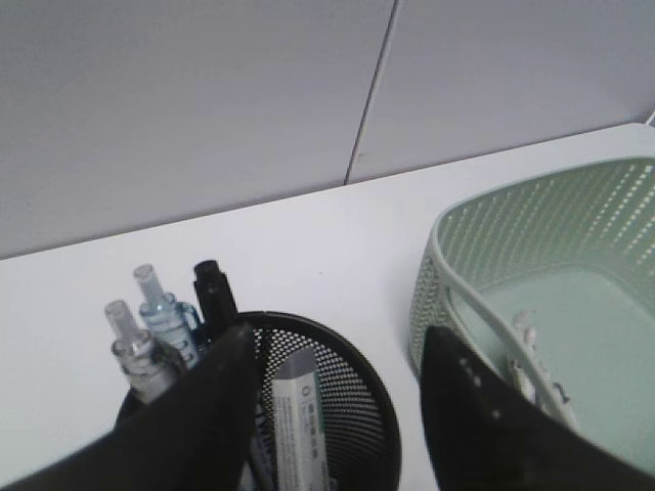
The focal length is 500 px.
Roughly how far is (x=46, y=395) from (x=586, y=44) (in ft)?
1.563

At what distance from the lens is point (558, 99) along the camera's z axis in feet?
1.575

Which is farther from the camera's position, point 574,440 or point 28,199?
point 28,199

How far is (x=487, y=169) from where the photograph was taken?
44.2 centimetres

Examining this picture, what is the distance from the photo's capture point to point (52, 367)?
25.0cm

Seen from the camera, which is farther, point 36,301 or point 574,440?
point 36,301

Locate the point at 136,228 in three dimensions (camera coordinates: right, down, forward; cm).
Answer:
(-12.2, 0.2, 32.2)

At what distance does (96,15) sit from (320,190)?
200 mm

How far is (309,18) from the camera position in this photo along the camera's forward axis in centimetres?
28.7

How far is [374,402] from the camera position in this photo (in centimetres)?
16.7

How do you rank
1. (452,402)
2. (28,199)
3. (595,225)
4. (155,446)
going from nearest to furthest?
(155,446)
(452,402)
(28,199)
(595,225)

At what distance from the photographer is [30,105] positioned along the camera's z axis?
0.791ft

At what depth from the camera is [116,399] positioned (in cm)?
24.5

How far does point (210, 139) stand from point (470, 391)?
0.255 metres

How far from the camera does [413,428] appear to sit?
26.3cm

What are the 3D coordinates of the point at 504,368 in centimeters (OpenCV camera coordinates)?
(10.0, 8.1, 28.8)

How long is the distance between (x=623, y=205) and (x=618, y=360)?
9.8 centimetres
